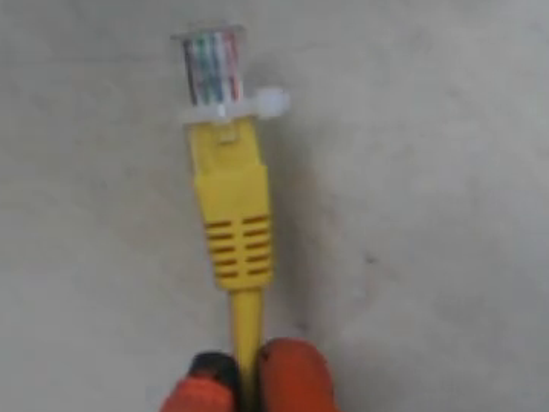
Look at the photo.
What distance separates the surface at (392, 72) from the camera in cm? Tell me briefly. Roughly 13.1 centimeters from the viewpoint.
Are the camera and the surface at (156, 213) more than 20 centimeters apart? No.
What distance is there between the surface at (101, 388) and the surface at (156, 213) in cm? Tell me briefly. Somewhere around 3.7 centimeters.
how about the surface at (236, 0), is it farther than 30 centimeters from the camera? No.
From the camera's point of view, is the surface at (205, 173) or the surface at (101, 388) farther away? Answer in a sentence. That's the surface at (101, 388).
